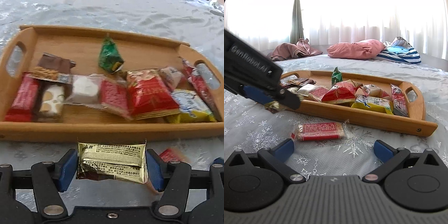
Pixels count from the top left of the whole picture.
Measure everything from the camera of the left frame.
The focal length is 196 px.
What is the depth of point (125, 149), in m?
0.15
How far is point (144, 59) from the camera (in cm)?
35.0
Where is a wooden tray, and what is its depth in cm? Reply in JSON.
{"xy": [110, 128], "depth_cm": 19.8}
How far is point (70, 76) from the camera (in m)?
0.25
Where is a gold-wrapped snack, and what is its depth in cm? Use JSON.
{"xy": [112, 160], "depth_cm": 14.6}
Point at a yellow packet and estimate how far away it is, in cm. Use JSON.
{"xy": [190, 107], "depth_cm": 24.9}
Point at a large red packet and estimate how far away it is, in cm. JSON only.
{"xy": [148, 94], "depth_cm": 22.9}
